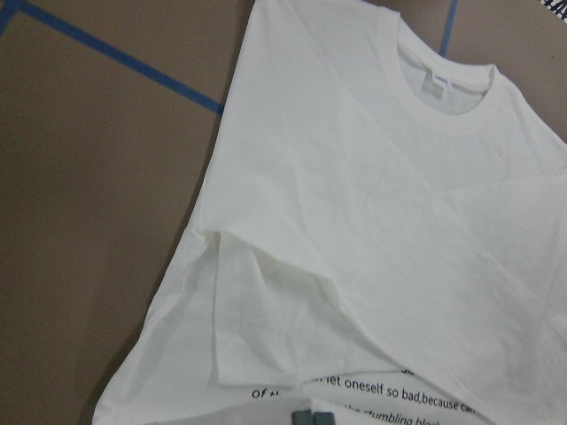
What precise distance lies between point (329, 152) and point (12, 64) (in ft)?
0.89

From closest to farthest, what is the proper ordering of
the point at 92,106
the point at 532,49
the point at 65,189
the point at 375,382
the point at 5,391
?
the point at 5,391
the point at 65,189
the point at 92,106
the point at 375,382
the point at 532,49

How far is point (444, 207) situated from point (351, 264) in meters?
0.14

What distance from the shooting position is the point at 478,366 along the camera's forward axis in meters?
0.42

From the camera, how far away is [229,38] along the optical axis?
1.301ft

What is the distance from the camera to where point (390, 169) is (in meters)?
0.42

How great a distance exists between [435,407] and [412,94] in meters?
0.33

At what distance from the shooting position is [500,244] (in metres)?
0.47

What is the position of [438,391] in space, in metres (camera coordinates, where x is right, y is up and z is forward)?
(0.147, -0.169, 0.392)

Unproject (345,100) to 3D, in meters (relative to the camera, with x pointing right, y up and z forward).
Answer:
(0.063, 0.118, 0.423)

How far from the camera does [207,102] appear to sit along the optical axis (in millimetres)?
373

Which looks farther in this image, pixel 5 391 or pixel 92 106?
pixel 92 106

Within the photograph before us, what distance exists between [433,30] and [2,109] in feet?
1.55

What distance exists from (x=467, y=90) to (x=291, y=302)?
14.07 inches

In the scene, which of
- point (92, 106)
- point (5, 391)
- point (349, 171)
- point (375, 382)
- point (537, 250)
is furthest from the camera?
point (537, 250)

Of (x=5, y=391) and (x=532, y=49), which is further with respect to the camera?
(x=532, y=49)

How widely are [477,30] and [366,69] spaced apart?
0.733 feet

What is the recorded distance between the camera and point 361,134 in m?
0.42

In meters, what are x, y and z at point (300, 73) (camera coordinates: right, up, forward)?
(0.017, 0.142, 0.413)

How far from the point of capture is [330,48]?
0.43 metres

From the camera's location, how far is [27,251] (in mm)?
295

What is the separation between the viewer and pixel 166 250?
33.1 centimetres
